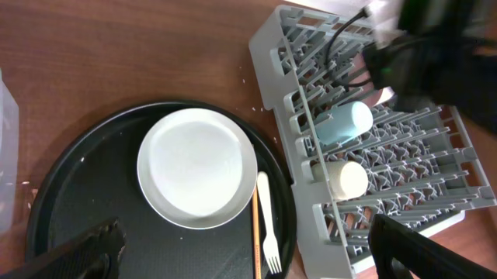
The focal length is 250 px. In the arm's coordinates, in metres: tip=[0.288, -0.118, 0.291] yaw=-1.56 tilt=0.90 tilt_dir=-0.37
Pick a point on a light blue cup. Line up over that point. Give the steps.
Light blue cup: at (344, 122)
Going straight down, the gripper lands at: (157, 231)
Offset right in the picture ≈ 0.284 m
Offset up in the picture ≈ 0.185 m
Picture right, in the arm's axes = (cos(yaw), sin(yaw)) = (cos(-1.56), sin(-1.56)) = (0.011, -1.000)
Picture up, in the arm's axes = (-sin(yaw), cos(yaw)) = (1.000, 0.011)
Move = offset right × picture right + offset up × picture up = 0.284 × (0.011, -1.000) + 0.185 × (1.000, 0.011) = (0.188, -0.282) m
Goal = tip + move = (0.288, -0.118) + (0.188, -0.282) = (0.476, -0.400) m
Length of the move = √(0.188² + (-0.282)²) = 0.339 m
Lined up before moving (within 0.02 m)? 0.339 ≥ 0.02, so no
